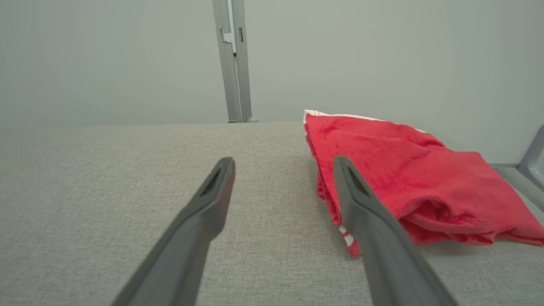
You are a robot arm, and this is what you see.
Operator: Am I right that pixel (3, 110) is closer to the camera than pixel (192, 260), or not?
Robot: No
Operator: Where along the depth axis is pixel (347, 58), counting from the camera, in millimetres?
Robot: ~676 mm
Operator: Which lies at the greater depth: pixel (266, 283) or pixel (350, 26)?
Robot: Pixel (350, 26)
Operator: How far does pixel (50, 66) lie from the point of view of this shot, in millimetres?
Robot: ~699 mm
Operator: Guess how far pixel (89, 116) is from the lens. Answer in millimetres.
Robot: ~783 mm
